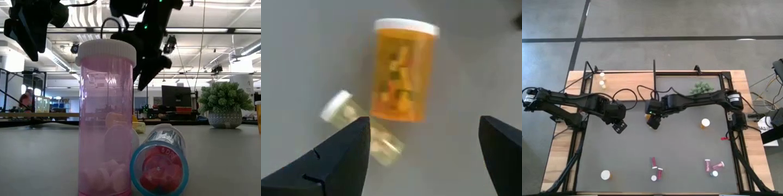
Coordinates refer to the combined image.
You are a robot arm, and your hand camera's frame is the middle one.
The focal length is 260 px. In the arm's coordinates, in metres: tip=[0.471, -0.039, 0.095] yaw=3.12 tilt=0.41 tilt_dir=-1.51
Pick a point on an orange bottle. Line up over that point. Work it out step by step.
Orange bottle: pixel (403, 71)
Spot straight below the gripper: (424, 116)
Error right in the image ≈ -0.015 m
Error up in the image ≈ 0.034 m
Image right, in the arm's axes = (cos(yaw), sin(yaw)) = (cos(3.12), sin(3.12)) = (-1.000, 0.022)
Image up, in the arm's axes = (-sin(yaw), cos(yaw)) = (-0.022, -1.000)
Move = error right · image right + error up · image up = -0.015 · (-1.000, 0.022) + 0.034 · (-0.022, -1.000) = (0.014, -0.034) m
Target = tip + move = (0.471, -0.039) + (0.014, -0.034) = (0.485, -0.073) m
Distance to move = √(0.014² + (-0.034)²) = 0.037 m
Already lined up (within 0.02 m)? 0.037 ≥ 0.02, so no
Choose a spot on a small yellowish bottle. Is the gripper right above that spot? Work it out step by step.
Small yellowish bottle: pixel (383, 146)
Spot straight below the gripper: (424, 116)
Error right in the image ≈ -0.032 m
Error up in the image ≈ -0.023 m
Image right, in the arm's axes = (cos(yaw), sin(yaw)) = (cos(3.12), sin(3.12)) = (-1.000, 0.022)
Image up, in the arm's axes = (-sin(yaw), cos(yaw)) = (-0.022, -1.000)
Move = error right · image right + error up · image up = -0.032 · (-1.000, 0.022) + (-0.023) · (-0.022, -1.000) = (0.033, 0.022) m
Target = tip + move = (0.471, -0.039) + (0.033, 0.022) = (0.504, -0.017) m
Distance to move = √(0.033² + 0.022²) = 0.040 m
Lined up (within 0.02 m)? 0.040 ≥ 0.02, so no
